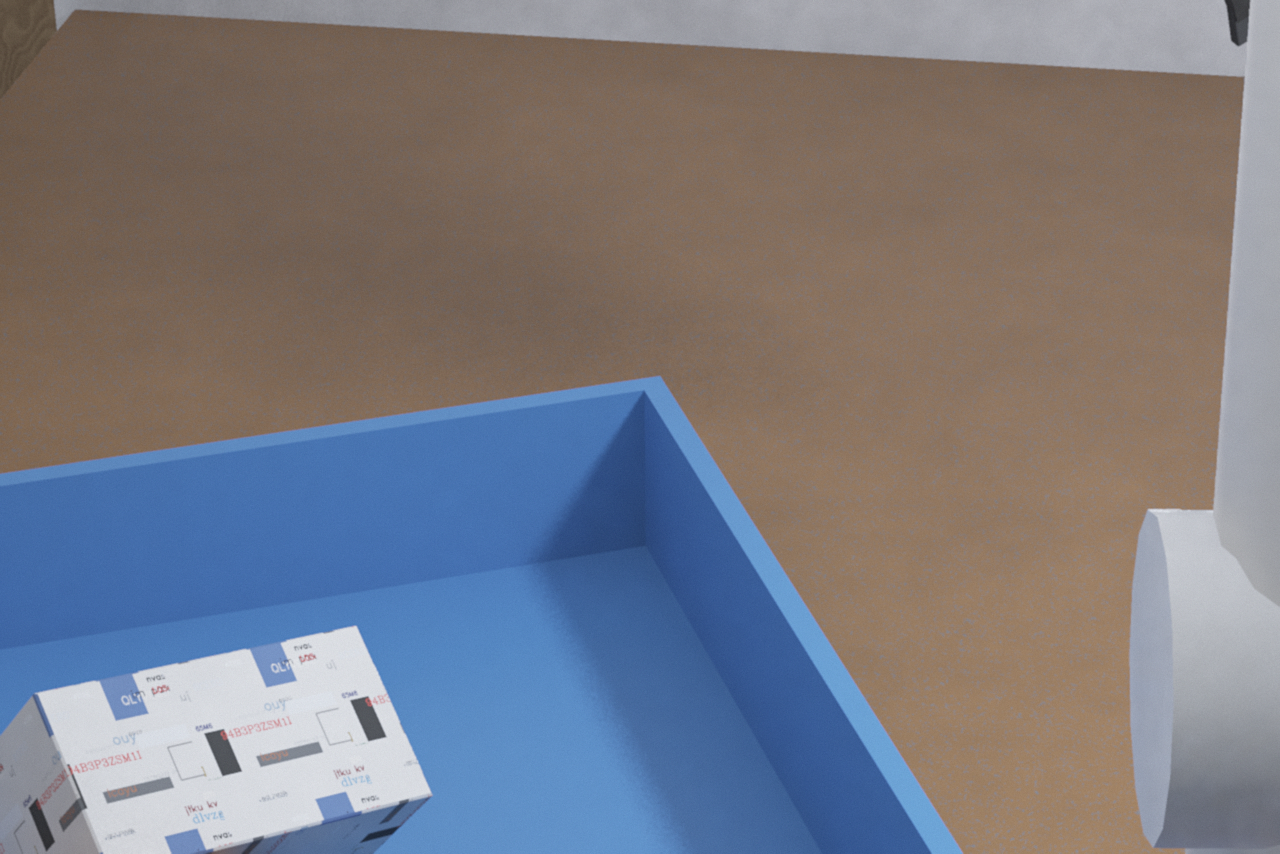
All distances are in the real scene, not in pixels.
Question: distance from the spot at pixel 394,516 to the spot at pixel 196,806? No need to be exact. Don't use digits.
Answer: twenty-eight centimetres

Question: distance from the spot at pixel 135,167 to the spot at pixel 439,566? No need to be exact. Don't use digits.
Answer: forty-four centimetres

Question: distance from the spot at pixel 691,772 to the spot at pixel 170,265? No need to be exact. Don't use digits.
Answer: forty-nine centimetres

